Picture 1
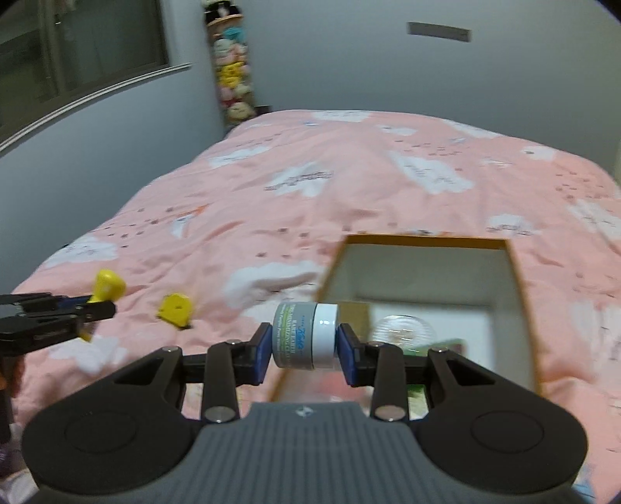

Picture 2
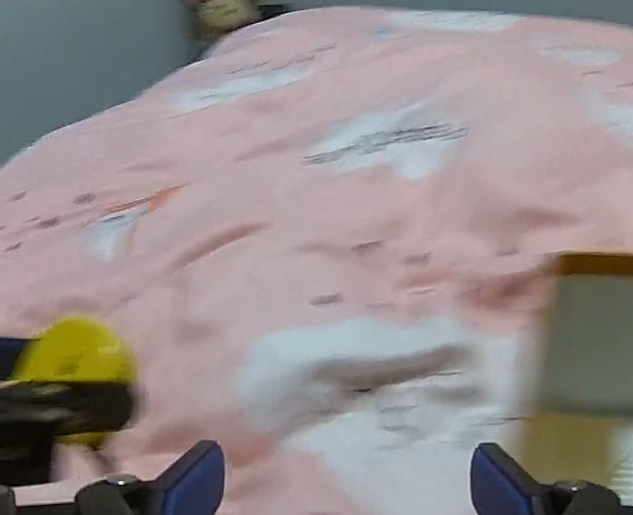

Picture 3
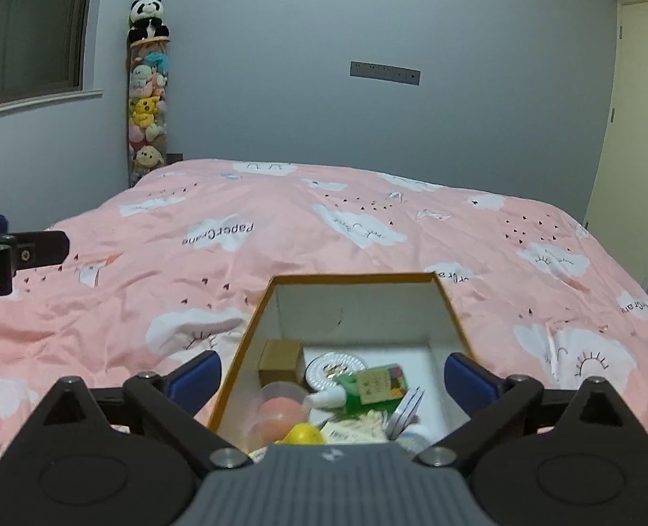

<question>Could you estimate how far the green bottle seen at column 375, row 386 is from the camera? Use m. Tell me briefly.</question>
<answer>Somewhere near 0.37 meters.</answer>
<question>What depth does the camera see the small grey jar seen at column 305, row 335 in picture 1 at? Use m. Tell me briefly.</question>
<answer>0.13 meters from the camera.</answer>
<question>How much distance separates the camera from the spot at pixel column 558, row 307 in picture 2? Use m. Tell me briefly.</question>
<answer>0.32 meters, roughly.</answer>
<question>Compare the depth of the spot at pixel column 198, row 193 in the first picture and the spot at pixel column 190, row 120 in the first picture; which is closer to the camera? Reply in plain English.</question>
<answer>The spot at pixel column 198, row 193 in the first picture, by the look of it.</answer>
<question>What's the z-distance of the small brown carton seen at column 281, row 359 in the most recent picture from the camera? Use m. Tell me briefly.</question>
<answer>It's roughly 0.39 meters from the lens.</answer>
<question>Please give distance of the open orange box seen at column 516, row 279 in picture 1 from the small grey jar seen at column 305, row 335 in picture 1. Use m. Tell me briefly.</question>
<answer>Around 0.26 meters.</answer>
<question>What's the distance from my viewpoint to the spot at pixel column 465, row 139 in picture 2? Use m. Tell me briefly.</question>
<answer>It's roughly 0.60 meters from the lens.</answer>
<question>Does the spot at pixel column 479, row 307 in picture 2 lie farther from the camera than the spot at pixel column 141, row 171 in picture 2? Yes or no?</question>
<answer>no</answer>
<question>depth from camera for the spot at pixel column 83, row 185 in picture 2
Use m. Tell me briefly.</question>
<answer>Maybe 0.67 meters.</answer>
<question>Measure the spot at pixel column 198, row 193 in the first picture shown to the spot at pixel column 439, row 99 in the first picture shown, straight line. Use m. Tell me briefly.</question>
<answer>~1.82 meters</answer>
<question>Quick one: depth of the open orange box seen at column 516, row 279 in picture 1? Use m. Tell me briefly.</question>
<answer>Its depth is about 0.25 meters.</answer>
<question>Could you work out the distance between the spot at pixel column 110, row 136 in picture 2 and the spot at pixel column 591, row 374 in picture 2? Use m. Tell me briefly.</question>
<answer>Around 0.66 meters, point to point.</answer>
